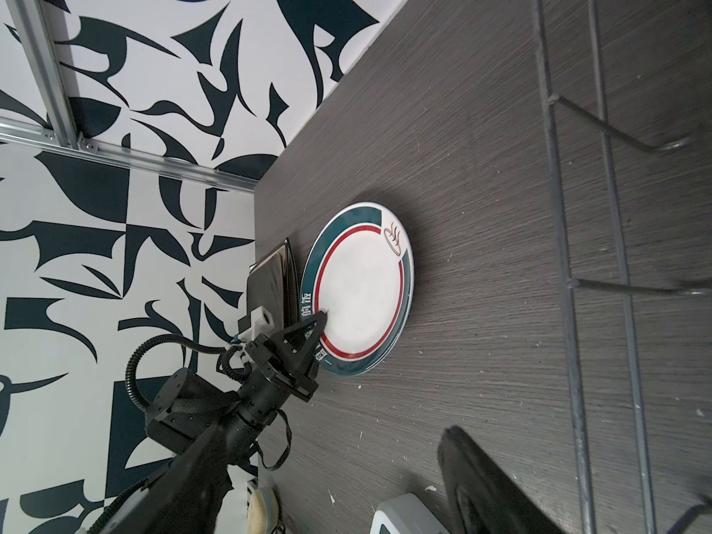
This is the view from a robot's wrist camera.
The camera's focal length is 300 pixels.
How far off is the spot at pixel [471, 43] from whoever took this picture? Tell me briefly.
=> The distance between the lens and the spot at pixel [471, 43] is 30.7 centimetres.
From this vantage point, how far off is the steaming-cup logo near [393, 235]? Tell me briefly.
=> The camera sees the steaming-cup logo near [393, 235] at a depth of 34.5 centimetres.
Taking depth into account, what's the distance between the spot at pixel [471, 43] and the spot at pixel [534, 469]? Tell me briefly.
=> The distance from the spot at pixel [471, 43] to the spot at pixel [534, 469] is 36.0 centimetres.
